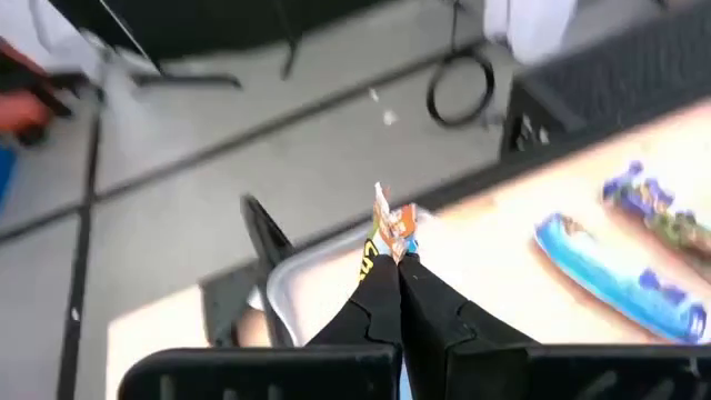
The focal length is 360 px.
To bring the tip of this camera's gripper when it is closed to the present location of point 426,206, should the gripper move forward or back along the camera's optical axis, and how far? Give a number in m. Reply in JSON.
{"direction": "forward", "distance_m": 0.246}

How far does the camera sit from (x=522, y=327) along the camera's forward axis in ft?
0.965

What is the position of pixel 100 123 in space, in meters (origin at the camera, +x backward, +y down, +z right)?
(-2.012, -0.451, -1.457)

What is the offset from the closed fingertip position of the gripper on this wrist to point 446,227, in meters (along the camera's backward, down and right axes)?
(-0.242, 0.004, 0.075)

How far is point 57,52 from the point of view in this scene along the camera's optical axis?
99.34 inches

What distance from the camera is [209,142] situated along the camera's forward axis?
174.7 cm

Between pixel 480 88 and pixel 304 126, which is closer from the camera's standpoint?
pixel 480 88

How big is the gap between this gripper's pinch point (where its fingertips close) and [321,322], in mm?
242

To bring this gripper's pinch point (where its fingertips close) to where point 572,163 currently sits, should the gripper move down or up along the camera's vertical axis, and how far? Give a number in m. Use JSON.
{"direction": "up", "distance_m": 0.059}

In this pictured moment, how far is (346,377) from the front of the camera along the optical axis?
0.035 metres

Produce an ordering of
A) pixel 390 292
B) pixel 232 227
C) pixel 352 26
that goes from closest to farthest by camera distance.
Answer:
pixel 390 292, pixel 232 227, pixel 352 26

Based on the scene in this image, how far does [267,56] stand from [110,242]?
1237 mm

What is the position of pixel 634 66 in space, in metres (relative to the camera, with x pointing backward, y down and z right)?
(-0.741, -0.287, 0.576)

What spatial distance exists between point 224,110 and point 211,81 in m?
0.254

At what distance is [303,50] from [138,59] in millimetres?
1101

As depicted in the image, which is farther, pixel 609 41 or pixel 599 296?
pixel 609 41

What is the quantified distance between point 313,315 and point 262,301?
0.049 meters

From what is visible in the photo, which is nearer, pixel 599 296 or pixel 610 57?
pixel 599 296

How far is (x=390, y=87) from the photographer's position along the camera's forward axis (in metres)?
1.678

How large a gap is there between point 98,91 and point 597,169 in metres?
2.671

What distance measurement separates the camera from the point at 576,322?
0.288m

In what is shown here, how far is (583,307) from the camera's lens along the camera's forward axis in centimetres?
29.3

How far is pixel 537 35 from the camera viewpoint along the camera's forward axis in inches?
58.12

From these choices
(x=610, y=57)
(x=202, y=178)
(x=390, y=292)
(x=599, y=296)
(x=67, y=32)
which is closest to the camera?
(x=390, y=292)

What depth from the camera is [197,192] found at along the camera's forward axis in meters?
1.596

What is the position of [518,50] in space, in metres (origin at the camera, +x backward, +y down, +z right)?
(-1.590, -0.682, 0.711)

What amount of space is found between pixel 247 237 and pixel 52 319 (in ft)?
2.799
